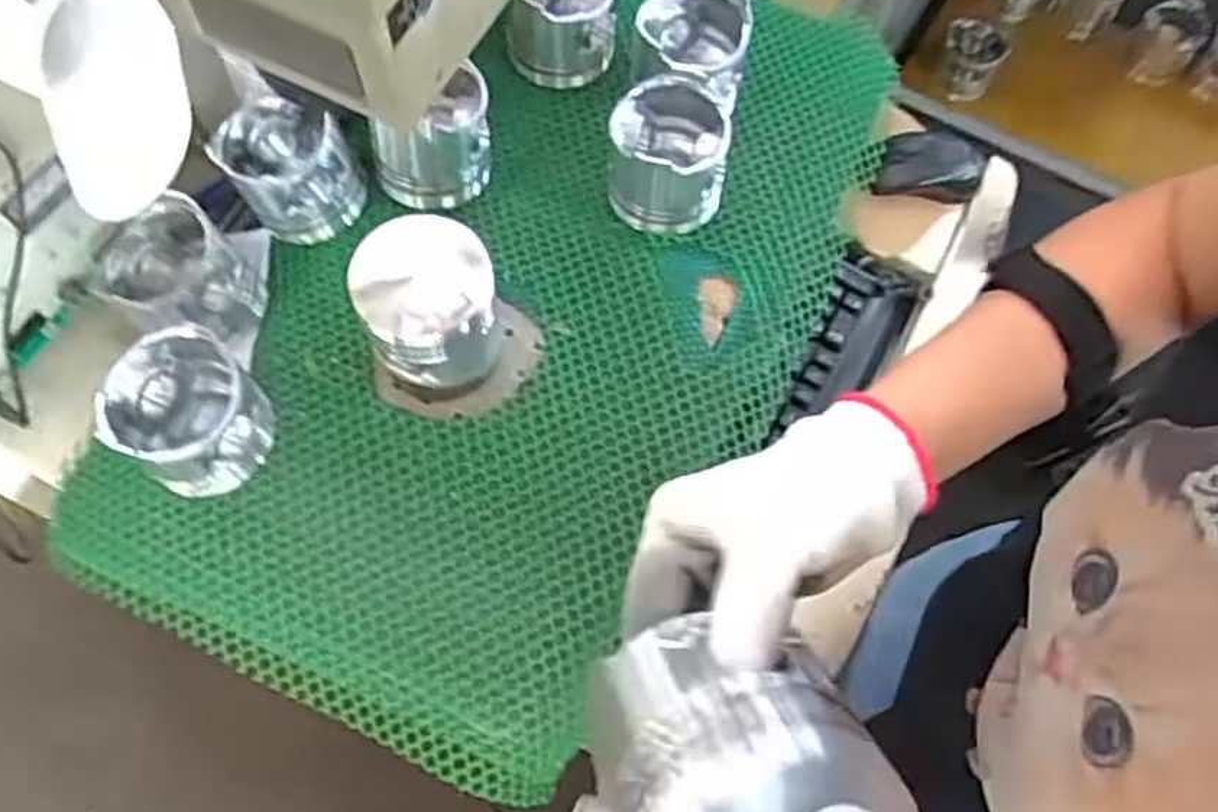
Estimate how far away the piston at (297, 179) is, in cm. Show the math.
Endpoints: (243, 100), (344, 231)
Real size ≈ 12.7 cm
Size in the image = √((344 − 243)² + (231 − 100)²) = 165 px
Focal length ≈ 930 px
Depth = focal length × real size ÷ size in the image = 930 × 12.7 ÷ 165 = 71.6 cm
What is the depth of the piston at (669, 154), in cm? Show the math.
Endpoints: (670, 73), (670, 235)
Real size ≈ 12.6 cm
Size in the image = 235 − 73 = 162 px
Depth = focal length × real size ÷ size in the image = 930 × 12.6 ÷ 162 = 72.3 cm
